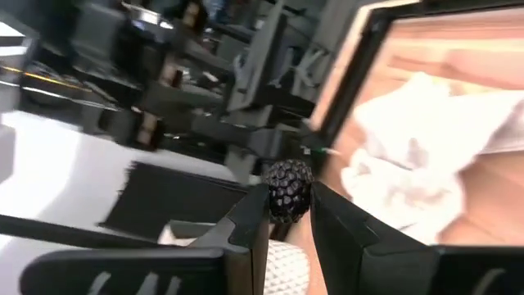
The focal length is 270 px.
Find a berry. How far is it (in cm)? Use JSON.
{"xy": [288, 177], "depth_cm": 10.6}
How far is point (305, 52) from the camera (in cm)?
347.9
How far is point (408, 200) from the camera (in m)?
0.342
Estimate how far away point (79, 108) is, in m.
3.330
